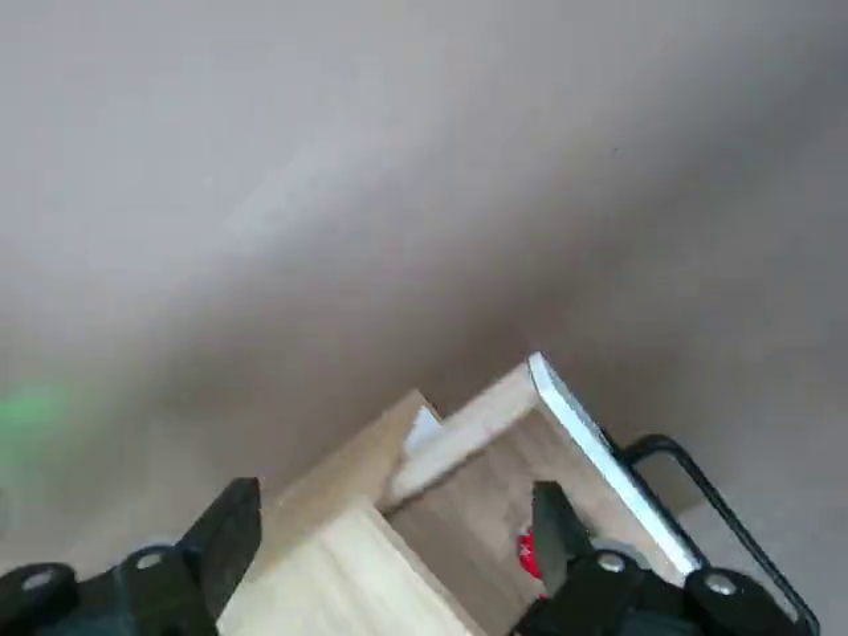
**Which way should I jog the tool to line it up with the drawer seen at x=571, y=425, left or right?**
right

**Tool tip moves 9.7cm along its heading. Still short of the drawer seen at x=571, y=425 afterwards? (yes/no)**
yes

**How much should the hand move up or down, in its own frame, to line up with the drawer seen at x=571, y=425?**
down: 2.1cm

